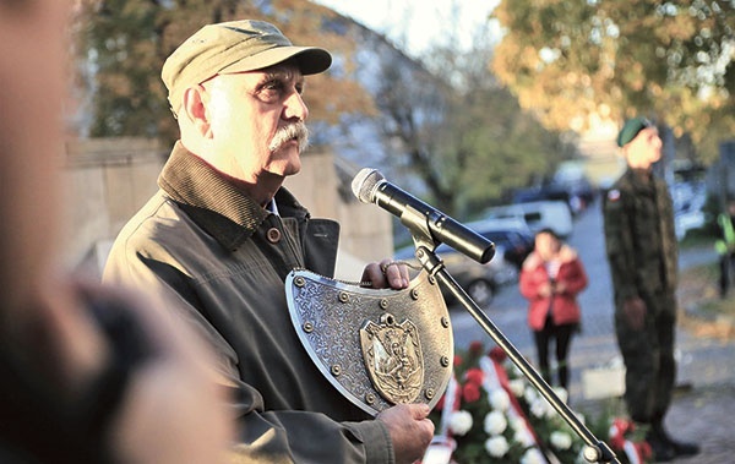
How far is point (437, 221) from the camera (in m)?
2.271
